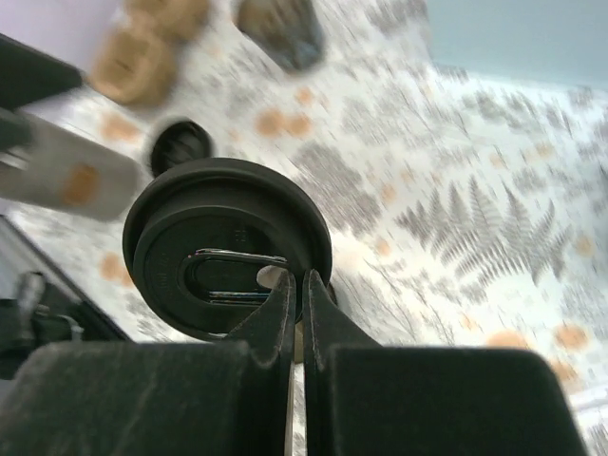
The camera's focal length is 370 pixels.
| depth diff the spot at (343, 28) - the lid at pixel (228, 247) | 12.2 inches |
| the spot at (492, 142) / the lid at pixel (228, 247) distance | 12.9 inches |
| range to the spot at (578, 385) | 12.4 inches |
| estimated depth of the spot at (426, 322) | 14.4 inches |
| the spot at (573, 101) depth (from camera) | 13.9 inches |
| depth offset the spot at (492, 142) relative to the spot at (346, 442) | 13.5 inches |
| the spot at (532, 123) z-depth | 14.3 inches |
| straight-line distance the spot at (343, 28) to the spot at (532, 123) | 9.7 inches |
